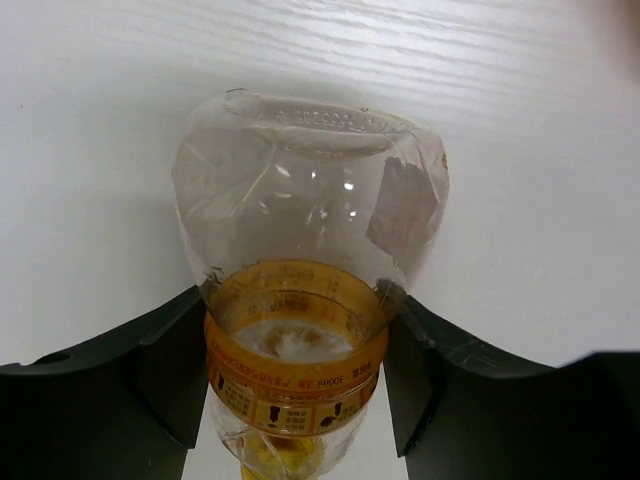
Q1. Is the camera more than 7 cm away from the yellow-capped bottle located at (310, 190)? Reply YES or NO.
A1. YES.

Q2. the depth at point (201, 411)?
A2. Measured from the camera, point (201, 411) is 12.5 cm away.

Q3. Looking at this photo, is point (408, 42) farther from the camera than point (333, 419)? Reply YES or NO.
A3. YES.

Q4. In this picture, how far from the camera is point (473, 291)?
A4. The depth at point (473, 291) is 18.5 cm.

